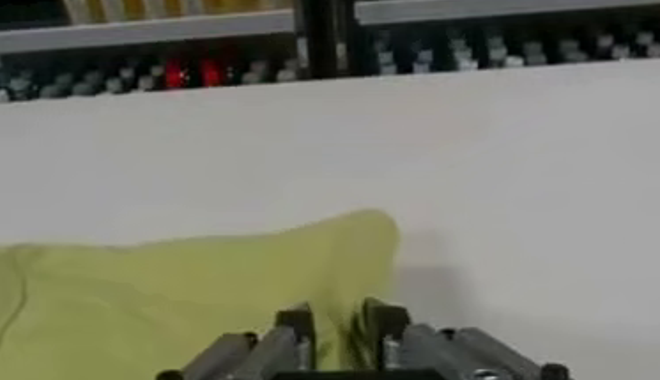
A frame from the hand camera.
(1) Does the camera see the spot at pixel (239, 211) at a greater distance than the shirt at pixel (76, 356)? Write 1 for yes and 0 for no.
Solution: 1
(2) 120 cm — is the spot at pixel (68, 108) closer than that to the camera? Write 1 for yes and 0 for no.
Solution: 1
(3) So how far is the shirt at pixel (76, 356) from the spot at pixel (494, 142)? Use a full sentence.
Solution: The direct distance between the shirt at pixel (76, 356) and the spot at pixel (494, 142) works out to 312 mm.
